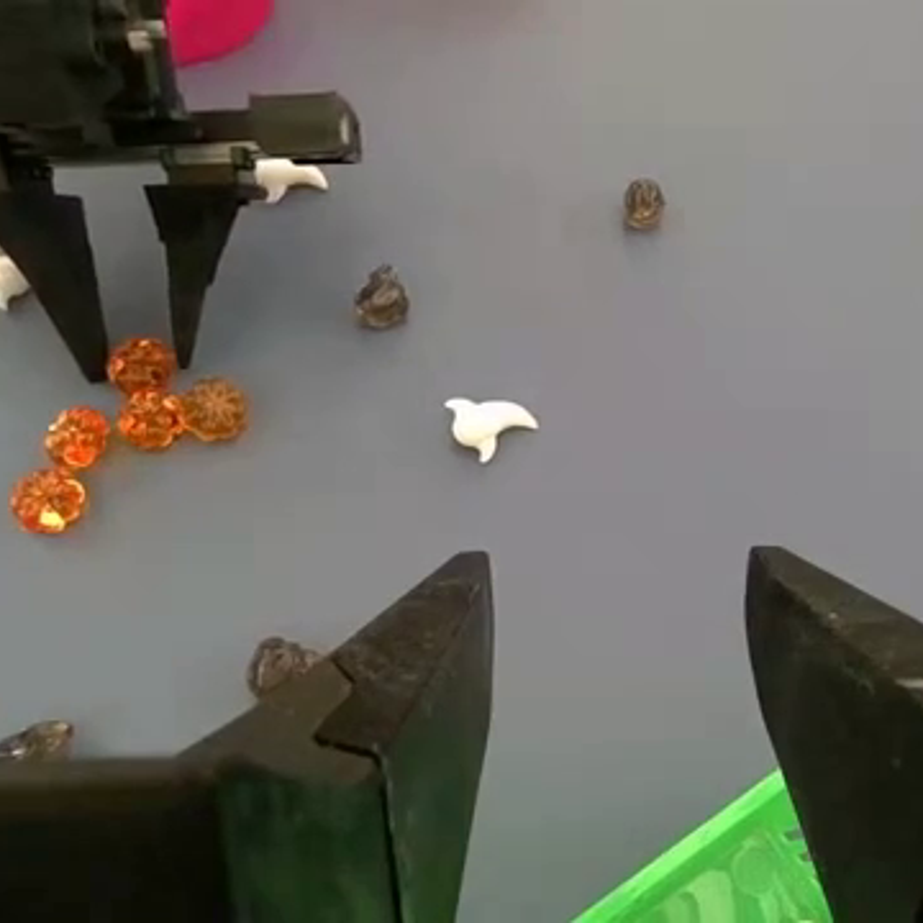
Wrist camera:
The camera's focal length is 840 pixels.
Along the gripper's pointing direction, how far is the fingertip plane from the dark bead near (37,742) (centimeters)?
11.1cm
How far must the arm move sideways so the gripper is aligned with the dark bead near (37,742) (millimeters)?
left by 163mm
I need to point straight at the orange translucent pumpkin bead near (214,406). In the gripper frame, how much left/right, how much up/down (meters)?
left by 0.128m, down by 0.032m
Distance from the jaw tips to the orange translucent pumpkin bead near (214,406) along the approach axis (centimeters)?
19.7cm
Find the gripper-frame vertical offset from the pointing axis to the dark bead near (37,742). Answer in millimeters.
down by 113mm
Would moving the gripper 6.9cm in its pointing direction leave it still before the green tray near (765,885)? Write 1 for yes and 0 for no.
1
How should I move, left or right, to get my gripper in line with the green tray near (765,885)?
right
